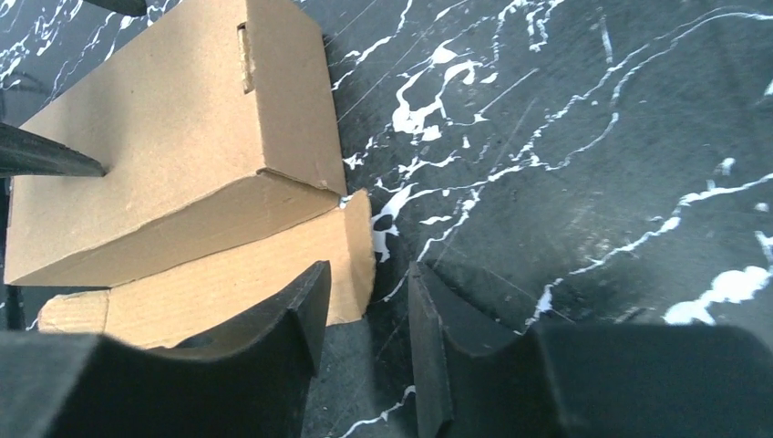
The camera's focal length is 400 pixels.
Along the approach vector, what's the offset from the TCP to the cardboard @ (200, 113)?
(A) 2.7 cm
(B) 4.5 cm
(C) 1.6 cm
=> B
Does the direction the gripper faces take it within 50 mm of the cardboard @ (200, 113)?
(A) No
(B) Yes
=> A
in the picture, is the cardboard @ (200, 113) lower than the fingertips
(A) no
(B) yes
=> A
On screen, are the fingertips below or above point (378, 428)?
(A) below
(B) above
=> B
